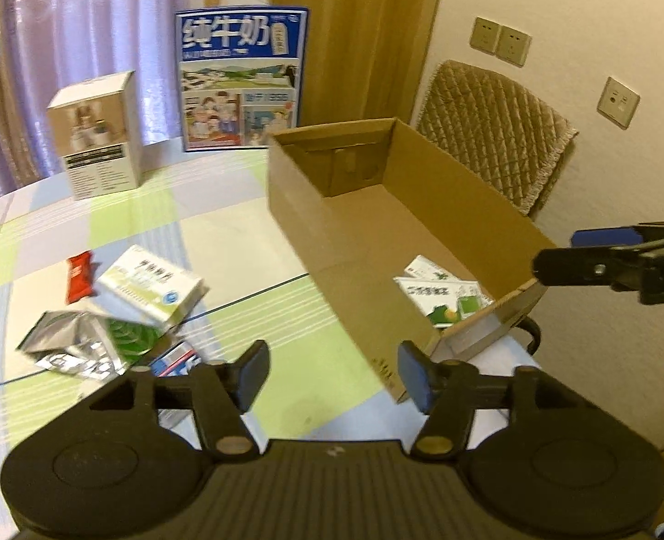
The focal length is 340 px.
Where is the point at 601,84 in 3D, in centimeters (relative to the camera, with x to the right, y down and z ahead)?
(57.7, -39.4, 47.8)

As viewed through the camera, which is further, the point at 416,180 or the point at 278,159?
the point at 416,180

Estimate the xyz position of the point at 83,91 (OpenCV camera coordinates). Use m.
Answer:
(-0.390, -0.277, 0.376)

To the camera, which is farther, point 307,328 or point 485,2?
point 485,2

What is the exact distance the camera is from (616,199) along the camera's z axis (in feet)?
1.825

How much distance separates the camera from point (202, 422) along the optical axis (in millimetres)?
68

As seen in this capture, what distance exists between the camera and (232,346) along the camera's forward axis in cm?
34.9

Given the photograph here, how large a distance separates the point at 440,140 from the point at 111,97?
785 millimetres

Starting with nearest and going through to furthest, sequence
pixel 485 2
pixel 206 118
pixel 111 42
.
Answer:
pixel 206 118 → pixel 485 2 → pixel 111 42

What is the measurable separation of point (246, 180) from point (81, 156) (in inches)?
11.55

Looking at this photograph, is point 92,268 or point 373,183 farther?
point 373,183

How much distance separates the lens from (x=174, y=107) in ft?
4.167

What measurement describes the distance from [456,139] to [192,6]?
1.077 meters

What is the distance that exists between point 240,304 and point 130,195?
30.4 cm

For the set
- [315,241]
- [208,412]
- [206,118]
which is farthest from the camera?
[206,118]

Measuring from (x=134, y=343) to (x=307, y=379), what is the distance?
0.178 meters

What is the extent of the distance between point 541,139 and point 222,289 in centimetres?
70.3

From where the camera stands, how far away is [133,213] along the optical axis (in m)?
0.468

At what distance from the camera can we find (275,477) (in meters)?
0.052

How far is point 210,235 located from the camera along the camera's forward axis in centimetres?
45.6

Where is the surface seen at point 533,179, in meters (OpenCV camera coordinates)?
(0.453, -0.201, 0.656)

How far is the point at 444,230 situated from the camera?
0.486 meters

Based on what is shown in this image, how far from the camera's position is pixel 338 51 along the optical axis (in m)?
0.701
